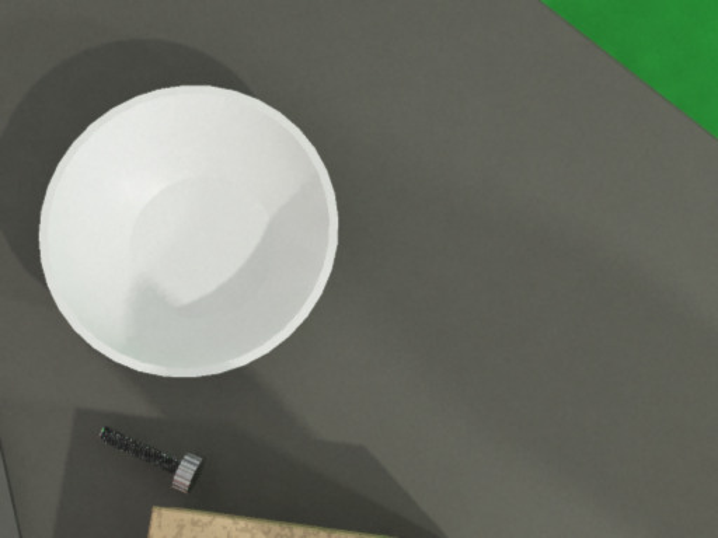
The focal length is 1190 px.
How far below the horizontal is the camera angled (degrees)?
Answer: 78
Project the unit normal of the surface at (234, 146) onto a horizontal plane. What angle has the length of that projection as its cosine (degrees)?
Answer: 41
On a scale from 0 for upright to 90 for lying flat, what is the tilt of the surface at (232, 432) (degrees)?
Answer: 90
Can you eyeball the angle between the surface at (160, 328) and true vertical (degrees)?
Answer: 47
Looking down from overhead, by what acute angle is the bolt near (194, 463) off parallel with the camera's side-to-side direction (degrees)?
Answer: 24
